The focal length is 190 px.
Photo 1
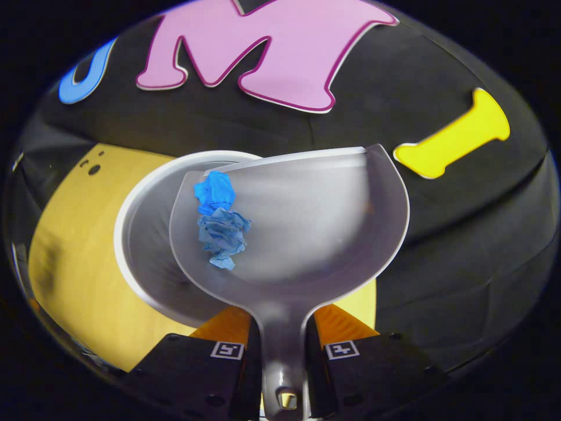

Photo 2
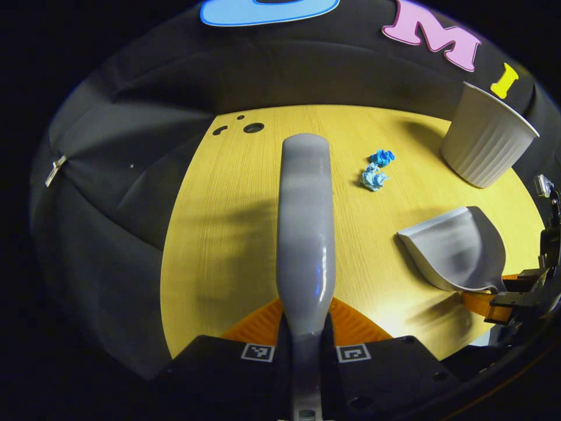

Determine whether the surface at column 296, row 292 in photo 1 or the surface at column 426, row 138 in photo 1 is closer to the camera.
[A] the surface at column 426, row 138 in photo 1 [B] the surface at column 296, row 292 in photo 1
B
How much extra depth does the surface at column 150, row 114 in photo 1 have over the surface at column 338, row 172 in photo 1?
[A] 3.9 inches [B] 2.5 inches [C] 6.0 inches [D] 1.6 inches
A
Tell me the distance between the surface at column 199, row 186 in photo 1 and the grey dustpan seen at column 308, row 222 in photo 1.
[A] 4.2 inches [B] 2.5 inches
A
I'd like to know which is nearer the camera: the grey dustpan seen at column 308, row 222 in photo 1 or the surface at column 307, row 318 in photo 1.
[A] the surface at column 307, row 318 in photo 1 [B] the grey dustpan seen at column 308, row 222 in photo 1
A
